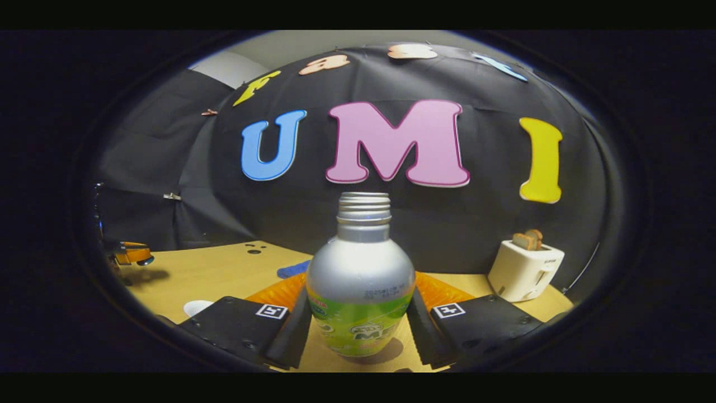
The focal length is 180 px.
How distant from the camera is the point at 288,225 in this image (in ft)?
1.830

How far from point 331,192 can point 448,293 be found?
1.412 feet

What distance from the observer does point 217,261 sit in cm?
41.0

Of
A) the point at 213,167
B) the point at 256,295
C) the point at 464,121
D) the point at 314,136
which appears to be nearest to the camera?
the point at 256,295

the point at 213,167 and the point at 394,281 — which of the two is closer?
the point at 394,281

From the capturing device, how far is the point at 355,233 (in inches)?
3.68

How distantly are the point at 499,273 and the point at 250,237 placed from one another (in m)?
0.909

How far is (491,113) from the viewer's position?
312 millimetres

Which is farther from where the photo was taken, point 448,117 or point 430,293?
point 448,117

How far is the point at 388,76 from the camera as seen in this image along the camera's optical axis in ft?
1.285

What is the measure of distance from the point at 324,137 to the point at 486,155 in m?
0.437

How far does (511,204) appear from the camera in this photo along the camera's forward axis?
1.107 ft

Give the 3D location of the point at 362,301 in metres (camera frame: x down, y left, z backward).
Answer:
(0.054, -0.002, -0.078)

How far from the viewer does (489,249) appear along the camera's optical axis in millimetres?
383

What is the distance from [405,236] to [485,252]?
240mm

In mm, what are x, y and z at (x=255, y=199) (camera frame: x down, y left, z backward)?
(-28, 379, -574)

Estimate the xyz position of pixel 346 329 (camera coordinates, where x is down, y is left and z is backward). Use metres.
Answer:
(0.086, 0.008, -0.085)

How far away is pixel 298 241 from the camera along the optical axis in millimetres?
564

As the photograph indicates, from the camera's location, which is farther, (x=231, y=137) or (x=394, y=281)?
(x=231, y=137)

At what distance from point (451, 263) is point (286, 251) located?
1.835 feet

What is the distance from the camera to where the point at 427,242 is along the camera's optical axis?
436 millimetres

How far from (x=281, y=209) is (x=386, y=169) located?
0.360m

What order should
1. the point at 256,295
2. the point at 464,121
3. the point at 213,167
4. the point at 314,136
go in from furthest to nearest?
the point at 213,167, the point at 314,136, the point at 464,121, the point at 256,295
